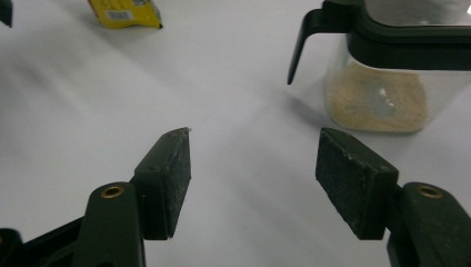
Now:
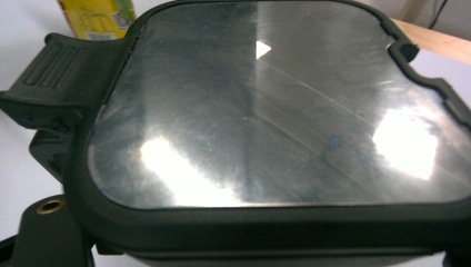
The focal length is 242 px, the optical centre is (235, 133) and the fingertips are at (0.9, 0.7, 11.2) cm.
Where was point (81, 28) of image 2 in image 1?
[101, 7]
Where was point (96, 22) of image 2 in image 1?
[114, 1]
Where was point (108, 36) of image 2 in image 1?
[125, 12]
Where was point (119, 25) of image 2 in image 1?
[134, 1]
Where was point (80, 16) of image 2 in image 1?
out of view
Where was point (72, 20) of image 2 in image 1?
[93, 1]
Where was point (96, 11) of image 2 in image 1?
out of view
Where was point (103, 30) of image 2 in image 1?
[121, 7]
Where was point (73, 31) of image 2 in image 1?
[94, 11]
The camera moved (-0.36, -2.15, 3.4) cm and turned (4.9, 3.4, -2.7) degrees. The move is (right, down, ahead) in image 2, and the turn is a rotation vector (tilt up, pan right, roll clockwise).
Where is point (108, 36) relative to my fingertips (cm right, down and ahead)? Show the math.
Match in image 1: (125, 12)
Lens distortion: small
Without the rotation = (125, 12) rotated by (-4.9, -3.4, 2.7) degrees = (117, 29)
Disparity in x = 117 − 108 = 9 px, too small to triangulate
Estimated depth ≈ 24.5 cm
Right of the camera = (x − centre x) × depth / focal length = (108 − 235) × 24.5 / 242 = -12.9 cm
Down from the camera = (y − centre y) × depth / focal length = (36 − 133) × 24.5 / 242 = -9.8 cm
Offset = (right, down, depth) − fingertips = (-12.9, -9.8, 24.5) − (0.9, 0.7, 11.2) = (-13.8, -10.5, 13.3) cm
Would closing now pinch that exact spot? no
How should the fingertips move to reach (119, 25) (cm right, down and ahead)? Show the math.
Match in image 1: (134, 1)
Lens distortion: small
Without the rotation = (134, 1) rotated by (-4.9, -3.4, 2.7) degrees = (127, 19)
Disparity in x = 127 − 119 = 8 px, too small to triangulate
Estimated depth ≈ 23.6 cm
Right of the camera = (x − centre x) × depth / focal length = (119 − 235) × 23.6 / 242 = -11.3 cm
Down from the camera = (y − centre y) × depth / focal length = (25 − 133) × 23.6 / 242 = -10.5 cm
Offset = (right, down, depth) − fingertips = (-11.3, -10.5, 23.6) − (0.9, 0.7, 11.2) = (-12.2, -11.2, 12.4) cm
Would closing now pinch that exact spot? no
